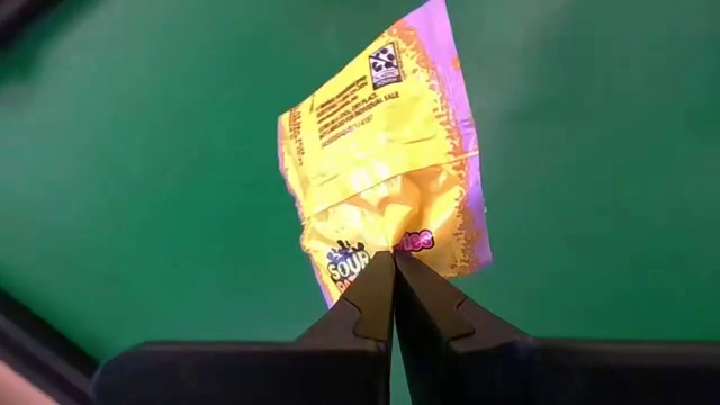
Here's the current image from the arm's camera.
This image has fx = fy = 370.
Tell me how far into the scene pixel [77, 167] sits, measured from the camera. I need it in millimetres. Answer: 235 millimetres
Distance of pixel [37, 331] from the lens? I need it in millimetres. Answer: 217 millimetres
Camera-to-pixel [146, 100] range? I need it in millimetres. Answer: 246 millimetres
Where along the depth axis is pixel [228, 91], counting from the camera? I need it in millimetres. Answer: 254 millimetres
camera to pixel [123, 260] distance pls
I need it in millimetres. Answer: 234 millimetres
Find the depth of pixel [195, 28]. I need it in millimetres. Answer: 255 millimetres
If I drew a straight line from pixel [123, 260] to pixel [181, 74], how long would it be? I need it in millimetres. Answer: 131 millimetres
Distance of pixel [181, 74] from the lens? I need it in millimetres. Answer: 251 millimetres
